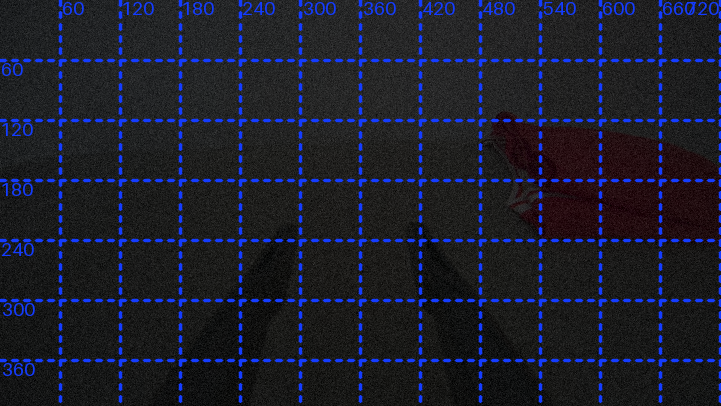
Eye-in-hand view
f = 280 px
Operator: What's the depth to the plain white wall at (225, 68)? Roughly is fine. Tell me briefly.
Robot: Estimated at 46 cm.
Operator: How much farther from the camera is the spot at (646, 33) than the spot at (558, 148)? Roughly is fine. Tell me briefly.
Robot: by 14 cm
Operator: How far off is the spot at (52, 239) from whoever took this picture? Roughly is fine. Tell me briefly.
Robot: Its depth is about 22 cm.
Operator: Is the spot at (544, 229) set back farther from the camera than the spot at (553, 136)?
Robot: Nope.
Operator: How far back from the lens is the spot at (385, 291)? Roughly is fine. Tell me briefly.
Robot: 16 cm.
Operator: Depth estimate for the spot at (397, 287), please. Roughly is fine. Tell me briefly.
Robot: Looks like 16 cm.
